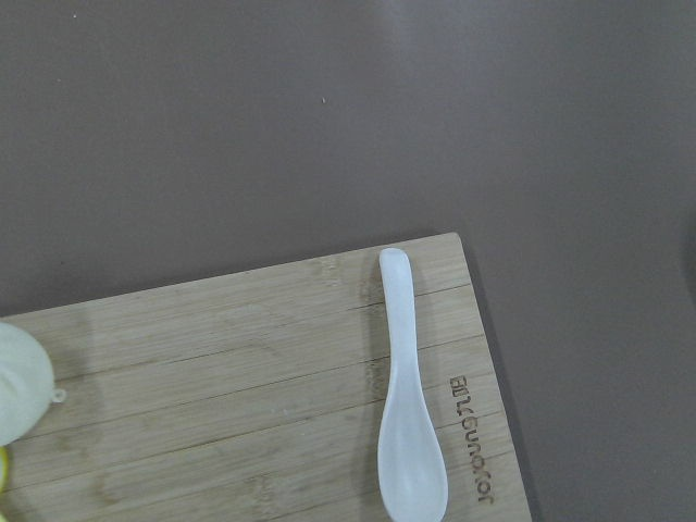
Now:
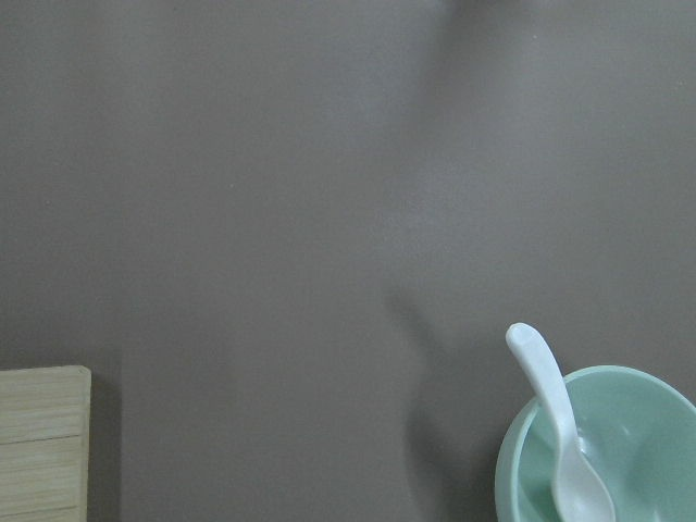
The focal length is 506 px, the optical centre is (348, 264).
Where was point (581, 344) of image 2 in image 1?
out of view
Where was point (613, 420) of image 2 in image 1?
out of view
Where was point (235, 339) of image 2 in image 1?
[547, 205]
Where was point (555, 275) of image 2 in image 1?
out of view
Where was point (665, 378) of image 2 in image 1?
out of view
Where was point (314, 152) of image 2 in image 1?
[573, 35]
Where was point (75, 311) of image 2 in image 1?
[426, 192]
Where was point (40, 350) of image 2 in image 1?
[411, 225]
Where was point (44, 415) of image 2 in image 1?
[442, 272]
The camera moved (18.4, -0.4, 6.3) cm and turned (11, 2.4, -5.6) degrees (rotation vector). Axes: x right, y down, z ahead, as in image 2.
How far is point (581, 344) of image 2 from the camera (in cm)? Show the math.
In image 1: out of view, so can't triangulate
Depth ≈ 33.5 cm
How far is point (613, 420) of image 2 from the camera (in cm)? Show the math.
In image 1: out of view, so can't triangulate
Depth ≈ 29.2 cm
